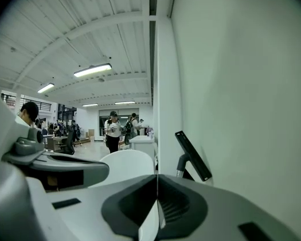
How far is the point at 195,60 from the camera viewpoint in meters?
0.404

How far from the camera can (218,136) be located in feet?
0.820

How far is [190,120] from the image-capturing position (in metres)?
0.508

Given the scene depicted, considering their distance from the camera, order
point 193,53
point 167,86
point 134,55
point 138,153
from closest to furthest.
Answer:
point 193,53 → point 167,86 → point 138,153 → point 134,55

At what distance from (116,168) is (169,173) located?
30.14 inches

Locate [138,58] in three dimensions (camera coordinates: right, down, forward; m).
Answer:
(-0.361, -1.688, 2.110)

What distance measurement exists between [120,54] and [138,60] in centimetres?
50.7

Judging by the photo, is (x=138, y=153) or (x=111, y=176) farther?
(x=138, y=153)

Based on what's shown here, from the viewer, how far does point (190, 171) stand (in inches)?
17.98

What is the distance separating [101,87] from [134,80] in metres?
1.645

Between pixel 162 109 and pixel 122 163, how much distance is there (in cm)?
96.0

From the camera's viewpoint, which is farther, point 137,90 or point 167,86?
point 137,90

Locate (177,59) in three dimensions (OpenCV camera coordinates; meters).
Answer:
(0.239, -0.590, 0.723)

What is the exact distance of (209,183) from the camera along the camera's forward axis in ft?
0.821

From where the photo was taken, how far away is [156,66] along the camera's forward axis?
2062mm

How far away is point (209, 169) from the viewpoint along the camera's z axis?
277 mm

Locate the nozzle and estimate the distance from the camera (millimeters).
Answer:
(193, 155), 334 millimeters

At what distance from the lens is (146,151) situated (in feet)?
5.517
